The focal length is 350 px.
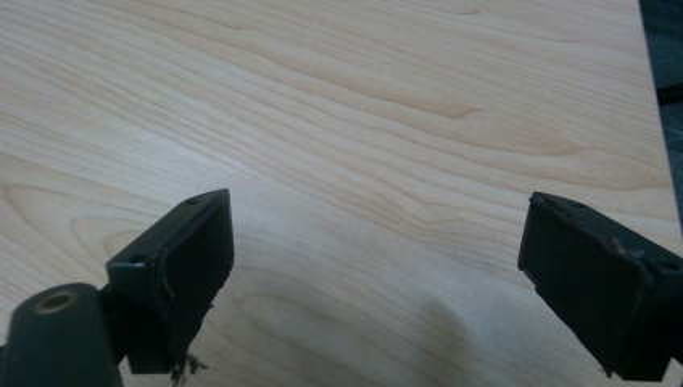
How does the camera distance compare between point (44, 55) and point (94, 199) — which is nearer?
point (94, 199)

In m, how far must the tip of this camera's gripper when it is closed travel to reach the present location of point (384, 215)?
0.023

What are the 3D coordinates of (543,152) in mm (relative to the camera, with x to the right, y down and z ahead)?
(94, -19, 162)

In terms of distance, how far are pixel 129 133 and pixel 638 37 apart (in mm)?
306

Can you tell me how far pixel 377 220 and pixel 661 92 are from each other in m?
1.376

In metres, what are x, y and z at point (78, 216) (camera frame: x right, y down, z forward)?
(-0.092, 0.008, 0.122)

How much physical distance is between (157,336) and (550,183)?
15.6cm

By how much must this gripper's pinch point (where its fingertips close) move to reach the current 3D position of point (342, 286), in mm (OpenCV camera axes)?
(-8, 25, 5)

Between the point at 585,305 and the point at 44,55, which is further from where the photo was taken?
the point at 44,55

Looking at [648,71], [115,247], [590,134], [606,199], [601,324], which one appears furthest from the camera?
[648,71]

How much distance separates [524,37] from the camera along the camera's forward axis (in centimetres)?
21.6

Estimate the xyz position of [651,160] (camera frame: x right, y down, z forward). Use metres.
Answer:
(0.148, -0.016, 0.165)

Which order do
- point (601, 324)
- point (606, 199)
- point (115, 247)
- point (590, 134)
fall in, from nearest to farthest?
point (601, 324) < point (115, 247) < point (606, 199) < point (590, 134)

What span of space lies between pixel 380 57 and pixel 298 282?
132mm

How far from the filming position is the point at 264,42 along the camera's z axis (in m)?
0.188

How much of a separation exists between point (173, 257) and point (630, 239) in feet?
0.285

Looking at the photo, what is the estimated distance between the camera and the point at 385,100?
0.561 feet

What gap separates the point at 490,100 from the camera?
179mm

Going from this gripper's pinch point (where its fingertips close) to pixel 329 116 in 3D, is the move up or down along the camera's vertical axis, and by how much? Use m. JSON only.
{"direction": "up", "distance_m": 0.042}

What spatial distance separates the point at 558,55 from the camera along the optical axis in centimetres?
20.9

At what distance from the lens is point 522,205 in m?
0.143

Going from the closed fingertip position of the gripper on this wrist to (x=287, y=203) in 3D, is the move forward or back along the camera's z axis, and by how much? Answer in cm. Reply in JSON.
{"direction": "forward", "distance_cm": 2.1}

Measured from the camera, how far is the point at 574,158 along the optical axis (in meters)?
0.162

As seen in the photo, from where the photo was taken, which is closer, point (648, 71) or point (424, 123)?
point (424, 123)

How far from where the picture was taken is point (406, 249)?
0.127 metres

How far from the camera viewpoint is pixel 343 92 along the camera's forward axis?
0.171 metres

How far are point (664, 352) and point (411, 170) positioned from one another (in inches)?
3.84
